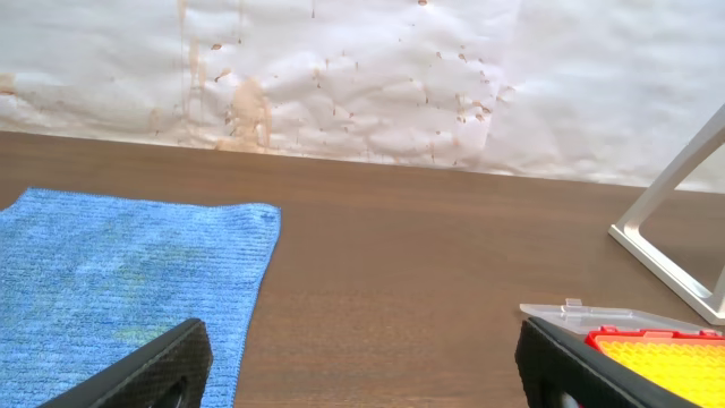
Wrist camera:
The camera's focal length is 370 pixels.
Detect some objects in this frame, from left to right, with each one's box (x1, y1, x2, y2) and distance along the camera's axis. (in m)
1. blue cloth: [0, 189, 281, 407]; 0.318 m
2. clear plastic lid: [520, 299, 711, 334]; 0.348 m
3. yellow and red plastic box: [586, 326, 725, 407]; 0.258 m
4. white metal stand: [609, 105, 725, 325]; 0.370 m

